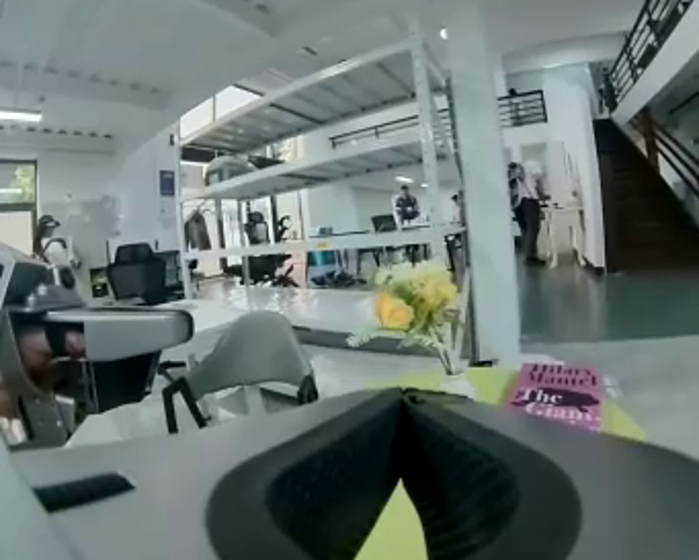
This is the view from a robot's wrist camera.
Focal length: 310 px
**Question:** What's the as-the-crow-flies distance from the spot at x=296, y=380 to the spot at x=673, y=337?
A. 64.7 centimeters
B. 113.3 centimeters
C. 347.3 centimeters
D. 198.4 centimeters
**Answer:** D

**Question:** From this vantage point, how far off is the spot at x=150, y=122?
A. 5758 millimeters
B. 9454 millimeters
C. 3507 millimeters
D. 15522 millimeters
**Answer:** C

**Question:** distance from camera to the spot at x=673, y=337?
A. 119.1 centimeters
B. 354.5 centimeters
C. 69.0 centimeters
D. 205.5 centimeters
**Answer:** A

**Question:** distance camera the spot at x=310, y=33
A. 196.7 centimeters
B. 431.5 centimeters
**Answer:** A

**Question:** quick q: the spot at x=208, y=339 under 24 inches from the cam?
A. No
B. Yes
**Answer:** A

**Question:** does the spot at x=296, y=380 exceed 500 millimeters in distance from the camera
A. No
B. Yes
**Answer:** B

